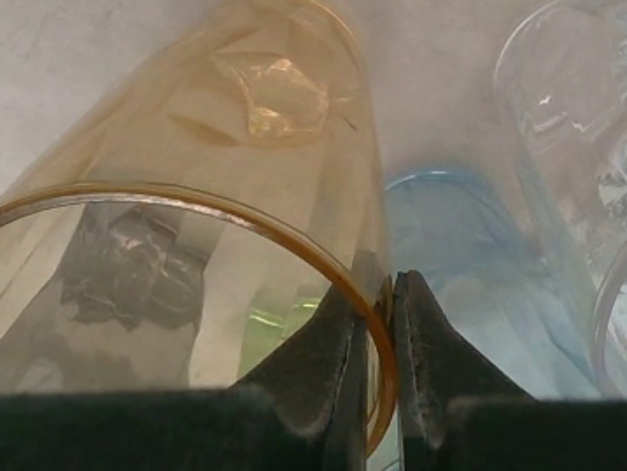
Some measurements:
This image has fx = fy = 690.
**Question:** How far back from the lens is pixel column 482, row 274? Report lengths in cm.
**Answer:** 27.8 centimeters

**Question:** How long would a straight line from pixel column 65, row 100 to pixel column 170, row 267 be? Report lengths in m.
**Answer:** 0.097 meters

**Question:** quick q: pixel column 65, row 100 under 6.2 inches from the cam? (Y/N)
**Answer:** N

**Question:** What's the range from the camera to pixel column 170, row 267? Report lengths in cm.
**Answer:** 18.8 centimeters

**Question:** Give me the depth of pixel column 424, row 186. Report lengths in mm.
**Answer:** 264 millimeters

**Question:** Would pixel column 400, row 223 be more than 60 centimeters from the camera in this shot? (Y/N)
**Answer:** N

